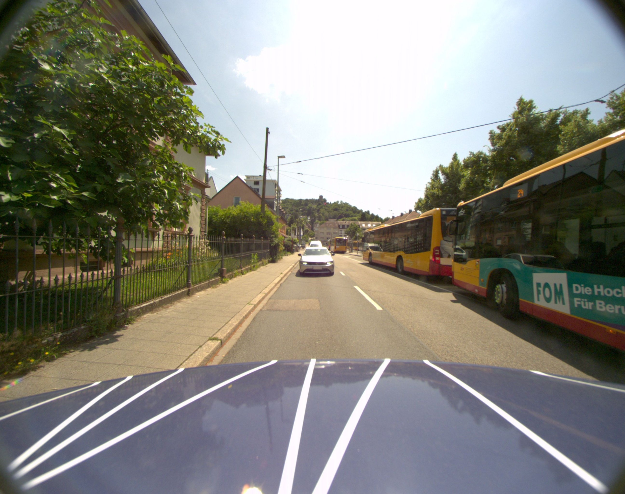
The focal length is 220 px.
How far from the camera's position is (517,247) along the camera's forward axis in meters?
4.51

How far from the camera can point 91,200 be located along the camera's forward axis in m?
2.96

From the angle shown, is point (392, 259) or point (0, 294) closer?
point (0, 294)

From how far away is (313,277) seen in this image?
32.6 ft

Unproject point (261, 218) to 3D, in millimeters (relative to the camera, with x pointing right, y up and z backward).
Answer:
(-3844, 2321, -16335)

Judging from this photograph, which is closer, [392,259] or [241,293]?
[241,293]

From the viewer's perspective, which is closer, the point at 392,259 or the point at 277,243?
the point at 392,259

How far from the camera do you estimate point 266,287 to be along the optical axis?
8.00 meters

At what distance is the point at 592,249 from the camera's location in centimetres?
447

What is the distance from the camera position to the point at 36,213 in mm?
2328

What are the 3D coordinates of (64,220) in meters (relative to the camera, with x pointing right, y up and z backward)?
(-2.96, 0.34, -2.61)

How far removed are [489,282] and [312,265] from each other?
7.15 meters

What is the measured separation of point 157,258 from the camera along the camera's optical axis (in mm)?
8321

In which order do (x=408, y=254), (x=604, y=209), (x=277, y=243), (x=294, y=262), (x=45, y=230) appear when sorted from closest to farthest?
(x=45, y=230)
(x=604, y=209)
(x=408, y=254)
(x=277, y=243)
(x=294, y=262)

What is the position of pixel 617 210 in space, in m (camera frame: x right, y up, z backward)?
(5.72, 0.74, -4.13)

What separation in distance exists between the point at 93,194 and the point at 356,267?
12.7 meters

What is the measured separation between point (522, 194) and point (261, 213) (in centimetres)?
1458

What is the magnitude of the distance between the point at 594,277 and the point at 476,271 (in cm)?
288

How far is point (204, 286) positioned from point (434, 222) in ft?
27.4

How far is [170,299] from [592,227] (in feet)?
32.8

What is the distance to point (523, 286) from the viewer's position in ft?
13.2

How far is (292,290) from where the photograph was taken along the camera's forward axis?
8.09 metres

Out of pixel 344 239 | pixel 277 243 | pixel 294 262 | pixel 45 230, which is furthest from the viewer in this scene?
pixel 344 239
